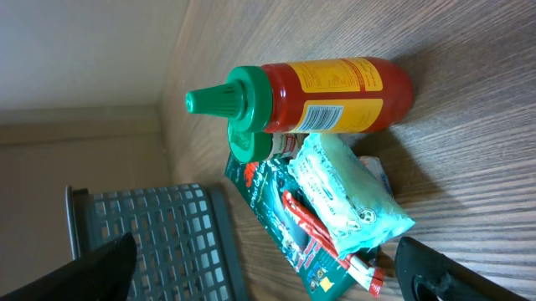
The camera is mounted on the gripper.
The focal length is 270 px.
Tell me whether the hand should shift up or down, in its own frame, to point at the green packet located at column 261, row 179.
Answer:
Down.
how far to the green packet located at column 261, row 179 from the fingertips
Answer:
Approx. 32.1 cm.
